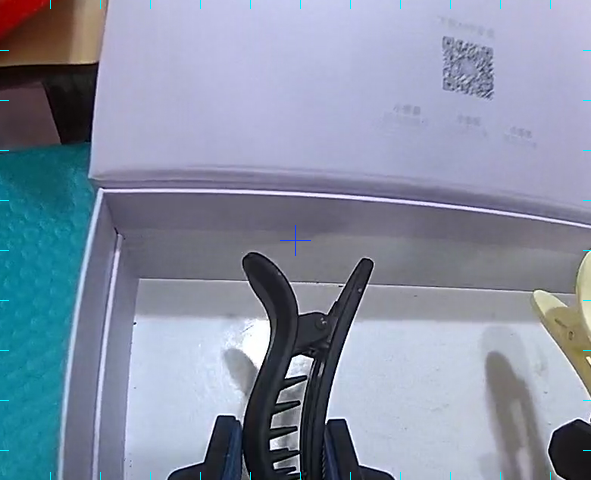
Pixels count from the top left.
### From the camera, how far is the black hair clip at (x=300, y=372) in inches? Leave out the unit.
4.9

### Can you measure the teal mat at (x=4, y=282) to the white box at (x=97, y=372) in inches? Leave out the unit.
3.1

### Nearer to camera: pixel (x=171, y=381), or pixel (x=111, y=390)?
pixel (x=111, y=390)

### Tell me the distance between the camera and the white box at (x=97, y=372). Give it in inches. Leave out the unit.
4.6

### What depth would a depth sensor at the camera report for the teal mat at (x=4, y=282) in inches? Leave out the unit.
6.3

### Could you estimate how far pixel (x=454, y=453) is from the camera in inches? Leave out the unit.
5.9

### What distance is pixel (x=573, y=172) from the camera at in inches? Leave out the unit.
5.6

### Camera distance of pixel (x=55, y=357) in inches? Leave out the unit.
5.9

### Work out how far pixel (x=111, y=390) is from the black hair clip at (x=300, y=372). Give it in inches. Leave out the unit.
2.3

